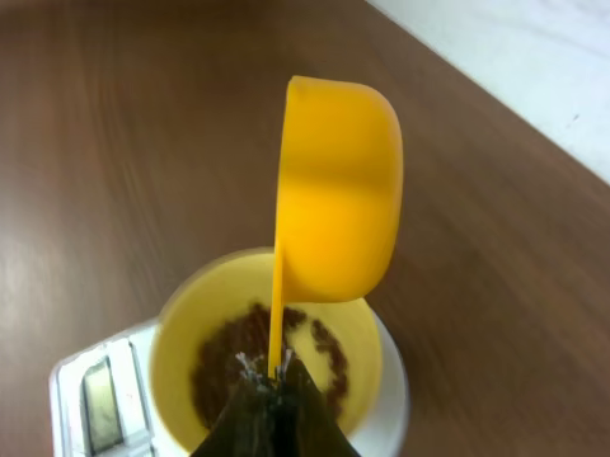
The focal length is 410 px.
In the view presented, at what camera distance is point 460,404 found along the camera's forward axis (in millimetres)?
272

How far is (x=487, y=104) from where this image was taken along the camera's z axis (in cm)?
45.9

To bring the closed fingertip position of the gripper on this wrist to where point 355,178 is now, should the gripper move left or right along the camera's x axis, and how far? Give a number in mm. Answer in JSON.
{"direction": "right", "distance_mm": 17}

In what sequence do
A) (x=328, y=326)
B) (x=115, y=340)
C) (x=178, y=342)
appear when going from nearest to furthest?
(x=178, y=342) < (x=328, y=326) < (x=115, y=340)

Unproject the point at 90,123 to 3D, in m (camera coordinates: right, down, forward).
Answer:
(-0.253, -0.124, 0.472)

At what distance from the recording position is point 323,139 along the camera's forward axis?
9.8 cm

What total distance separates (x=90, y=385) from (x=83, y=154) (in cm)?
27.4

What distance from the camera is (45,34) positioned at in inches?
24.37

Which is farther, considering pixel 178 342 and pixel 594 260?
pixel 594 260

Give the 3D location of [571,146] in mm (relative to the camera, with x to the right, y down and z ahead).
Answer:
(252, -78, 402)

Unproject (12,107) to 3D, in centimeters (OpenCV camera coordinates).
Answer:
(-37.4, -15.5, 50.2)

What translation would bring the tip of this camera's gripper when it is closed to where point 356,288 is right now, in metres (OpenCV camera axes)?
(0.018, -0.019, 0.010)

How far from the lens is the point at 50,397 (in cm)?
28.1

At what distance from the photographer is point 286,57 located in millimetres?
538

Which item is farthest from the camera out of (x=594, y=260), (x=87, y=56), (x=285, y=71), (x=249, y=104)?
(x=87, y=56)

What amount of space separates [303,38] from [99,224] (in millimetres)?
371

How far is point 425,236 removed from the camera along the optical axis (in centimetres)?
35.4

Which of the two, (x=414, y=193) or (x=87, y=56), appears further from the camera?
(x=87, y=56)

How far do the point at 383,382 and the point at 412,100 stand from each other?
33.5cm

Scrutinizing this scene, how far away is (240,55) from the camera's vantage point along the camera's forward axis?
0.55 m

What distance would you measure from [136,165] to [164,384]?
0.920ft

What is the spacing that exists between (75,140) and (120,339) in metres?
0.28

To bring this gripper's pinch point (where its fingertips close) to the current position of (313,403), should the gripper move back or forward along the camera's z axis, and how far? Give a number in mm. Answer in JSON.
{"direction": "back", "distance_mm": 25}

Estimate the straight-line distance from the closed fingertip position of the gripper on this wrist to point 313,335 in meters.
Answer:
0.17

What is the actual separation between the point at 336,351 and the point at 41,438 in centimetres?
20.7

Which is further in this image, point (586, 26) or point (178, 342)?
point (586, 26)

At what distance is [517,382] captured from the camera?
280 millimetres
